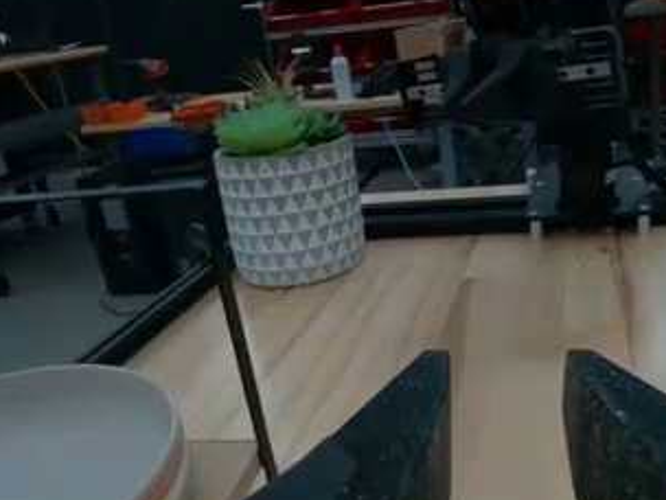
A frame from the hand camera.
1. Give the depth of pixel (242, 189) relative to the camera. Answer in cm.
67
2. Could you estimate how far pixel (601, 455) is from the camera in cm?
8
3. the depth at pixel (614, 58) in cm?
50
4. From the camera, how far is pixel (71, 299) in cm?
337
